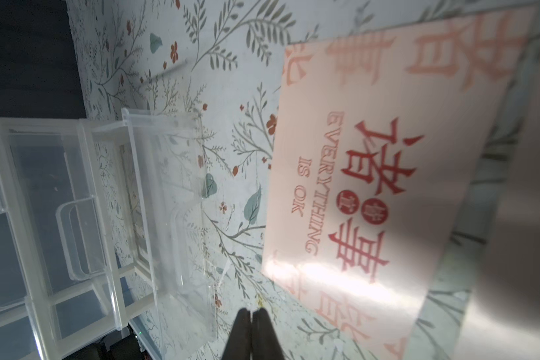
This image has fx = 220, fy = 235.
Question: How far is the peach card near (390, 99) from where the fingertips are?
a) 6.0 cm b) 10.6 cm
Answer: b) 10.6 cm

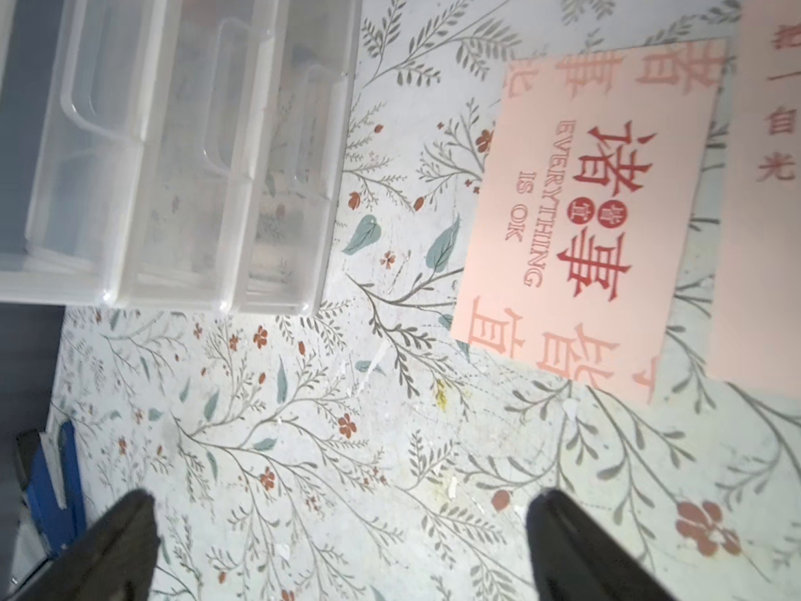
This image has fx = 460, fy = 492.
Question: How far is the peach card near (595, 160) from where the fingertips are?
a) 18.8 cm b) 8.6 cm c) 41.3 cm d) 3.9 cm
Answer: a) 18.8 cm

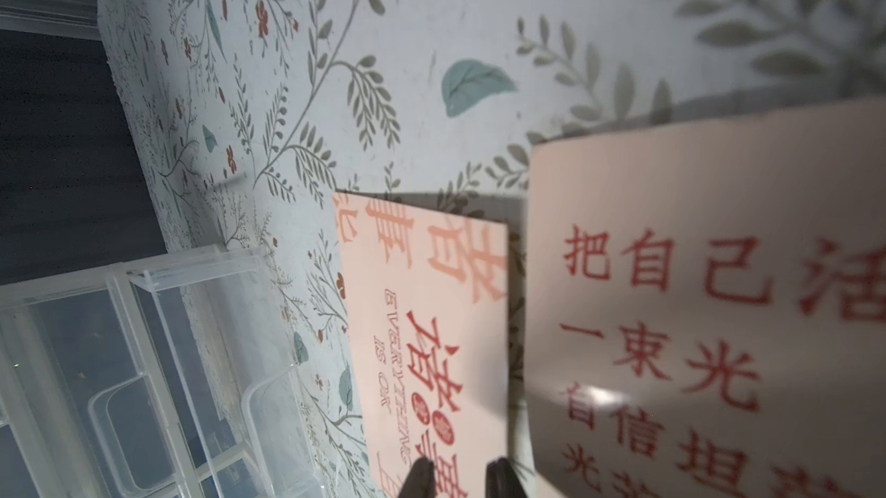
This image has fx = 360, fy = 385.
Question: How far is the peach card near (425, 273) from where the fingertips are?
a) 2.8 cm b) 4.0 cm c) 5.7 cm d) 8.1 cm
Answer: c) 5.7 cm

